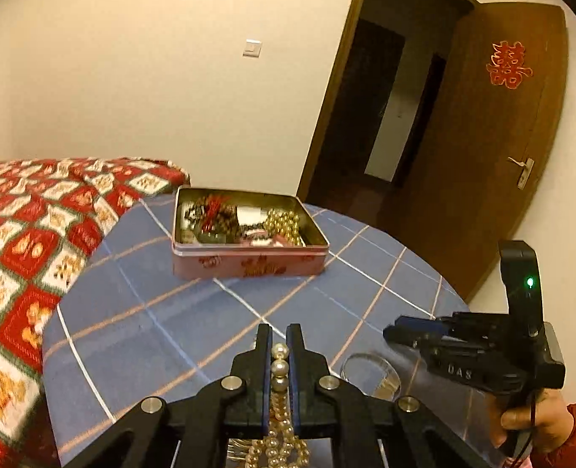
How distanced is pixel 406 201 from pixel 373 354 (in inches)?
68.94

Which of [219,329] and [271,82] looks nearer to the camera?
[219,329]

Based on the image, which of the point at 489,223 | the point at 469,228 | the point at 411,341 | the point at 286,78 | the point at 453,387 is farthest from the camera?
the point at 286,78

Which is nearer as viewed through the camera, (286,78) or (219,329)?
(219,329)

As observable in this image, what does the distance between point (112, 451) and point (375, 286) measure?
372 millimetres

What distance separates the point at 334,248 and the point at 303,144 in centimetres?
114.9

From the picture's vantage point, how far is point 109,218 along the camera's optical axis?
0.34 meters

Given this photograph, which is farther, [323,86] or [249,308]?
[323,86]

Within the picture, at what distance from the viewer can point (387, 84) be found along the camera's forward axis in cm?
260.5

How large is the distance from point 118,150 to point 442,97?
214.7 cm

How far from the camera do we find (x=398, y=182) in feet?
10.84

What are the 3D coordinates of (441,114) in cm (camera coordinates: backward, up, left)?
(-140.8, 84.4, -104.1)

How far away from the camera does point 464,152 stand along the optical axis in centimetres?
118.3

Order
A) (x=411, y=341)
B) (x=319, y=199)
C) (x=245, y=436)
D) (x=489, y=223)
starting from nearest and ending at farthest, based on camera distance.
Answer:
(x=245, y=436) → (x=411, y=341) → (x=489, y=223) → (x=319, y=199)

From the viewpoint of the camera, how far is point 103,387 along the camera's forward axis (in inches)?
5.60

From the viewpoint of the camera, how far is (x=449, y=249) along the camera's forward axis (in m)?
1.25

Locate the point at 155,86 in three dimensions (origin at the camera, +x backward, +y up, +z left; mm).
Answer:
(-1160, 865, 729)

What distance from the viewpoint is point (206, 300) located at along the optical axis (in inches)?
10.47

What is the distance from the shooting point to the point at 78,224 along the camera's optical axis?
0.30m

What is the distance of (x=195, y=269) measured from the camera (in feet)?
0.93

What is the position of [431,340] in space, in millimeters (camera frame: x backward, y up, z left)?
(-179, -84, -121)

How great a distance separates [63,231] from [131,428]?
1.233ft

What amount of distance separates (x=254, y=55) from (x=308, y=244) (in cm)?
125.4
